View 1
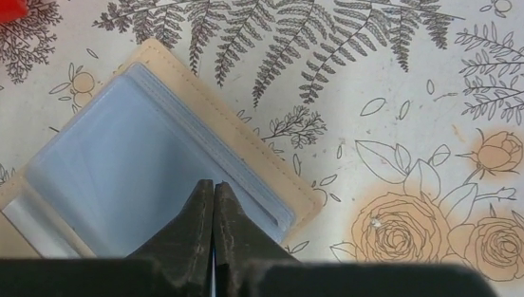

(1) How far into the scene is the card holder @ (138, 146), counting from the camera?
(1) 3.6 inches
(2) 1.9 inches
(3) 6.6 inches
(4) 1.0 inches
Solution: (3) 6.6 inches
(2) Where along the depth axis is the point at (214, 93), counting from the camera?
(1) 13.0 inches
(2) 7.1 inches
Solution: (2) 7.1 inches
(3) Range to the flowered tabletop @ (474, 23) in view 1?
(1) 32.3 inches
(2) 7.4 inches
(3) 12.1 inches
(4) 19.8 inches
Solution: (2) 7.4 inches
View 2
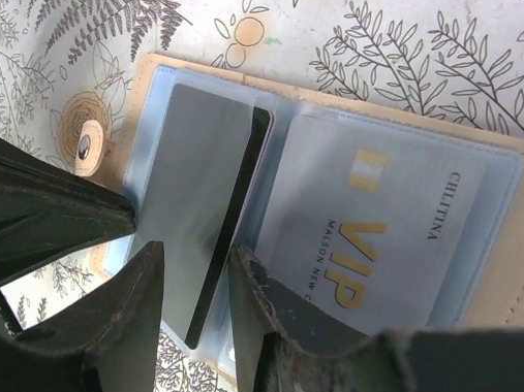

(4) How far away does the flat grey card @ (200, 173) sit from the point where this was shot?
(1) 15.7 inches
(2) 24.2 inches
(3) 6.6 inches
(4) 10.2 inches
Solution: (3) 6.6 inches
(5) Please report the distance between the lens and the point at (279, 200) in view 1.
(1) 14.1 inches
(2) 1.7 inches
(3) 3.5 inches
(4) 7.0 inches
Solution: (4) 7.0 inches
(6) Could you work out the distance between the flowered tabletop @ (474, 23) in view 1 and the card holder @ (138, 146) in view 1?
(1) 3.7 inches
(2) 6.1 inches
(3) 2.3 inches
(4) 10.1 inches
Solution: (2) 6.1 inches
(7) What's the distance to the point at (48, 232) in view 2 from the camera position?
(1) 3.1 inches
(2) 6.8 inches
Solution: (2) 6.8 inches
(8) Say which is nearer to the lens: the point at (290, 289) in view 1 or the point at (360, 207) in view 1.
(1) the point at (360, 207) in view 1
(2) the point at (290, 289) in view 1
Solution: (2) the point at (290, 289) in view 1
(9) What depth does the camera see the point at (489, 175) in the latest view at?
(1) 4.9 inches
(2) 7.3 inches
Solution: (1) 4.9 inches
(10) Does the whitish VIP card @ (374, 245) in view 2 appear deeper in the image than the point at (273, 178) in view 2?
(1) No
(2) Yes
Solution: (1) No
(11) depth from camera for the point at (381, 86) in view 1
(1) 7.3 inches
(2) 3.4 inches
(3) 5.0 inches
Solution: (1) 7.3 inches
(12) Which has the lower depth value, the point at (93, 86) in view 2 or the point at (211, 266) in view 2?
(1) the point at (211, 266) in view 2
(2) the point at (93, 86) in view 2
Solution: (1) the point at (211, 266) in view 2
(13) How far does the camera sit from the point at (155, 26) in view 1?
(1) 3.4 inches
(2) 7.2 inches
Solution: (2) 7.2 inches
